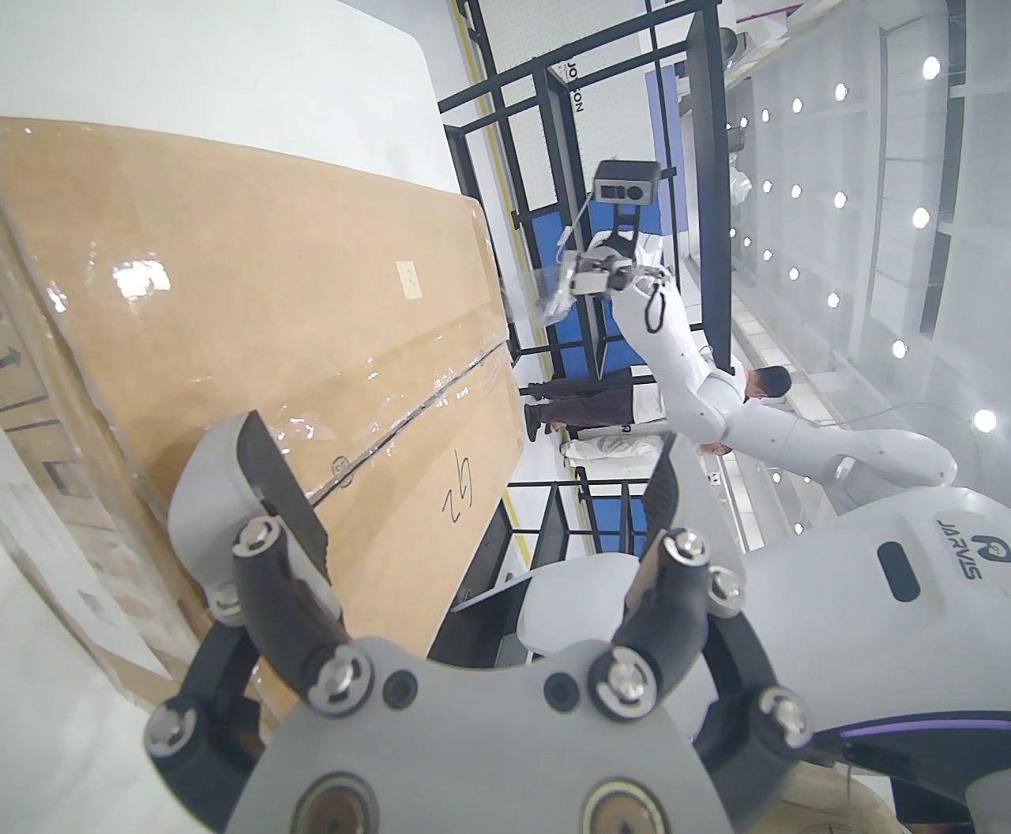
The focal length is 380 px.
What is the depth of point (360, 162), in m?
0.43
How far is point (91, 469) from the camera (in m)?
0.09
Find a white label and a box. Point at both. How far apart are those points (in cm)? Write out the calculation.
White label: at (405, 268), depth: about 20.0 cm
Box: at (180, 285), depth: about 9.6 cm
Offset across the image: about 6.0 cm
Depth offset = 20.0 - 9.6 = 10.4 cm
Total distance = sqrt(offset across the image^2 + depth offset^2) = sqrt(6.0^2 + 10.4^2) = 12.0 cm
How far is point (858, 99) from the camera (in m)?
3.53
